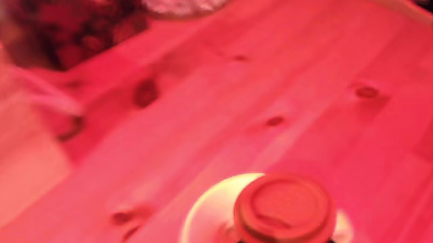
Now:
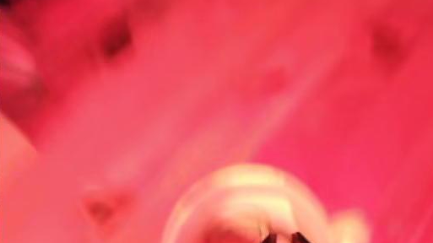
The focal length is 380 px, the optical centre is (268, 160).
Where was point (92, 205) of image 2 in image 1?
[116, 214]
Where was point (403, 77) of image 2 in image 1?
[383, 116]
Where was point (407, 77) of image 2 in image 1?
[386, 116]
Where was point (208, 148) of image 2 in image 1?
[218, 170]
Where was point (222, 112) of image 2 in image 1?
[230, 142]
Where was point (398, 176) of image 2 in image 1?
[381, 195]
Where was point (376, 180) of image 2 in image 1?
[362, 197]
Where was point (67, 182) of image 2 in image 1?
[97, 196]
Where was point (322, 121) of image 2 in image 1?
[314, 150]
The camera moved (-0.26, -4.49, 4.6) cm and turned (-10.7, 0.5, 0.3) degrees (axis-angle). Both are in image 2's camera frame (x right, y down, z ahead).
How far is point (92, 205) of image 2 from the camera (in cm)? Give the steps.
Match in image 1: (116, 214)
Lens distortion: small
Corrected for the turn = (116, 214) rotated by (10.7, -0.5, -0.3) degrees = (114, 144)
Parallax in y = 144 - 205 = -61 px
Pixels from centre = 144 - 160 = -16 px
Depth = (focal length * move down - pixels from centre * move ahead) / parallax = (380 * (-4.49) - (-16) * 4.6) / (-61) = (-1706.2 - (-73.6)) / (-61) = -1632.6 / (-61) = 26.8 cm
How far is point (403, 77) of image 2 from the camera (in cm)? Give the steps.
Match in image 1: (383, 116)
Lens distortion: small
Corrected for the turn = (383, 116) rotated by (10.7, -0.5, -0.3) degrees = (384, 41)
Parallax in y = 41 - 77 = -36 px
Pixels from centre = 41 - 160 = -119 px
Depth = (focal length * move down - pixels from centre * move ahead) / parallax = (380 * (-4.49) - (-119) * 4.6) / (-36) = (-1706.2 - (-547.4)) / (-36) = -1158.8 / (-36) = 32.2 cm
